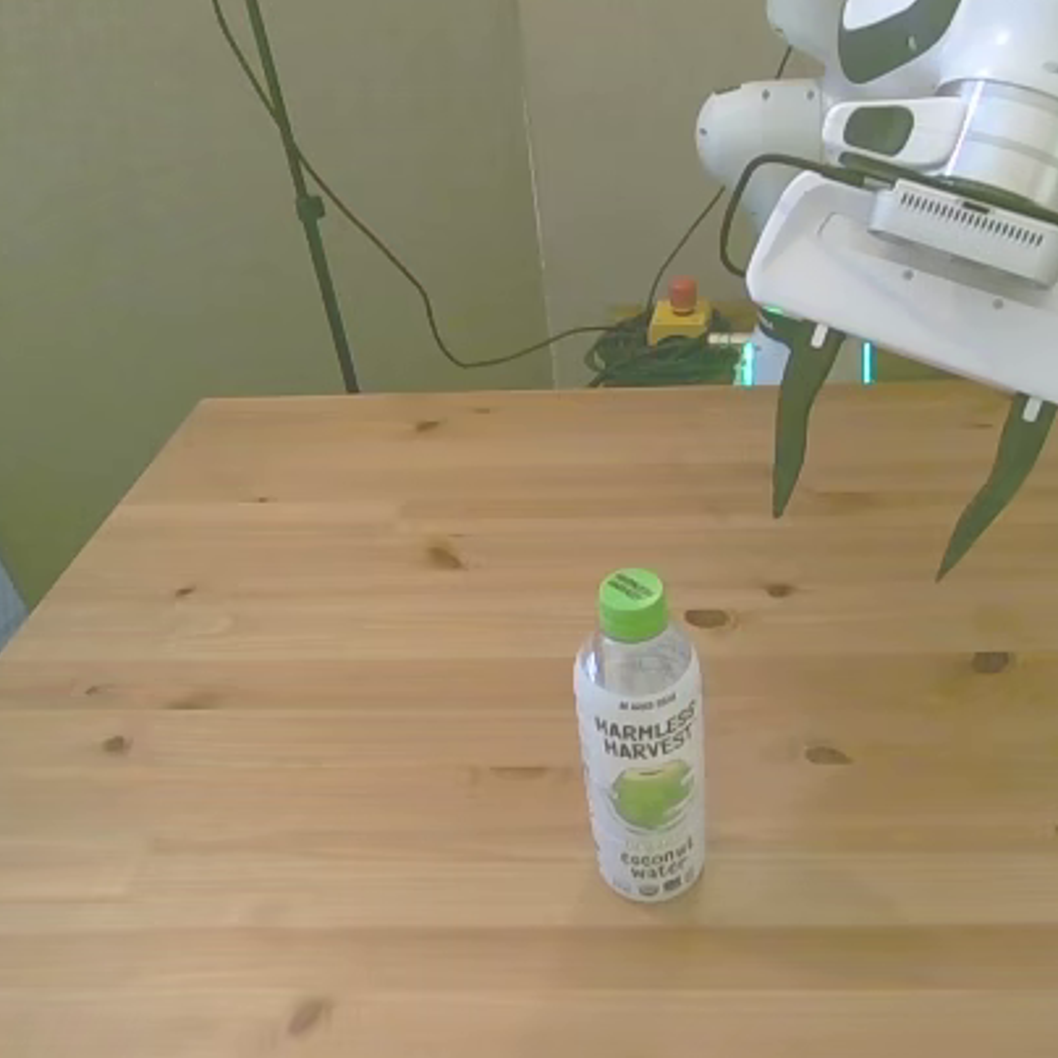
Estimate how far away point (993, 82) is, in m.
0.463
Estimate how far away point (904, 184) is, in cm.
49.0
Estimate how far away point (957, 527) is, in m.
0.498
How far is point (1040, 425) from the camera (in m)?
0.487
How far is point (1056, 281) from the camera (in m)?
0.480
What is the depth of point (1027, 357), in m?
0.482
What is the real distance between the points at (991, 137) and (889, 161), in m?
0.047
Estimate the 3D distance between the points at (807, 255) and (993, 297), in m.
0.092
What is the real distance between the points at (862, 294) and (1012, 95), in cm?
11.0
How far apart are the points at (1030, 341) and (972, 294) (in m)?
0.035
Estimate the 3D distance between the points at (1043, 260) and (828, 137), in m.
0.117
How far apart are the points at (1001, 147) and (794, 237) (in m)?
0.105
